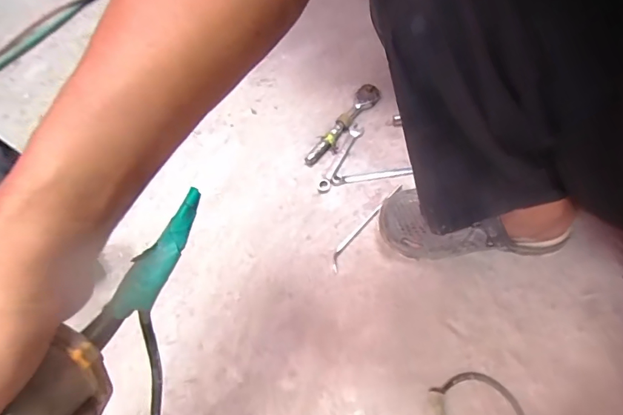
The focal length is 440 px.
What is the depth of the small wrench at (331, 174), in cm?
70.1
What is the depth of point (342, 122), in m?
0.720
